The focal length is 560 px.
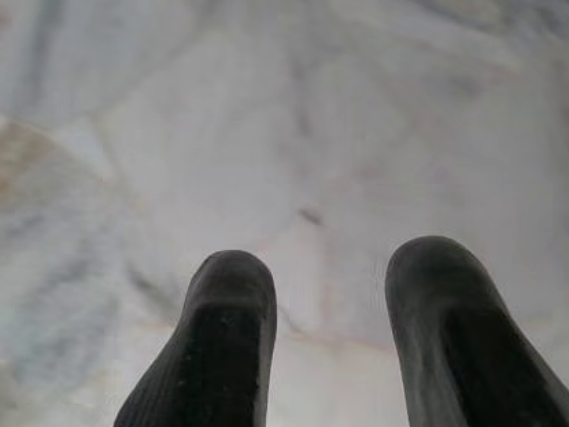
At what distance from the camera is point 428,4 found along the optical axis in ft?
2.66

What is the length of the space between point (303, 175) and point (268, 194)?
0.06 meters

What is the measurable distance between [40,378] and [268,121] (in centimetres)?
50.6

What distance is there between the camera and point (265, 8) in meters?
0.85

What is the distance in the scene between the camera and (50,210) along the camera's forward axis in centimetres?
86.8

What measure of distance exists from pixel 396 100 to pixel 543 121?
209mm

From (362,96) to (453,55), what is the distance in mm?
140

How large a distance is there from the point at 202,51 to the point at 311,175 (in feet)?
0.87

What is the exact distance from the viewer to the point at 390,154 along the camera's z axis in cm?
76.6

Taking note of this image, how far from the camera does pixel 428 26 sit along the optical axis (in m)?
0.81

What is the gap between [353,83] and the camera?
0.80m

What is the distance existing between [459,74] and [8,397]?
81.3 centimetres

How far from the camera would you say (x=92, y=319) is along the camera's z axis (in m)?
0.81

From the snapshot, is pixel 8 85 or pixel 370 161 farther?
pixel 8 85

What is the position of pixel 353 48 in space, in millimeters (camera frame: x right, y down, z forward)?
(98, -235, 813)

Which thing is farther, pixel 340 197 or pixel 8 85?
pixel 8 85

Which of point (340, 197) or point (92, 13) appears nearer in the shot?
point (340, 197)

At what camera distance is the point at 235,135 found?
82.0 cm

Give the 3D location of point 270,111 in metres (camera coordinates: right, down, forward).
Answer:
(-0.020, -0.145, 0.816)

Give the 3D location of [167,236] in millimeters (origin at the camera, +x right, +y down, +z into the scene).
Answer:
(-169, 35, 808)

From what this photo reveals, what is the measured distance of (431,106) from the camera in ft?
2.56
